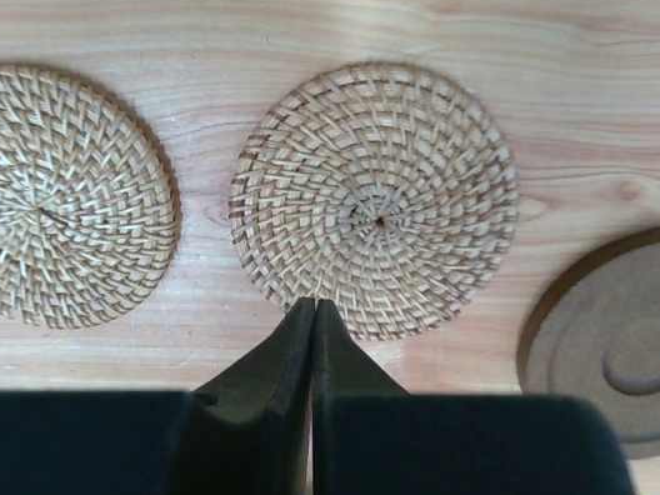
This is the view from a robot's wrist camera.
The range from the camera to the woven coaster at [376, 199] is seven inches.
The surface at [473, 128] lies at roughly seven inches from the camera.
The z-distance from the camera to the surface at [180, 289] is eight inches.
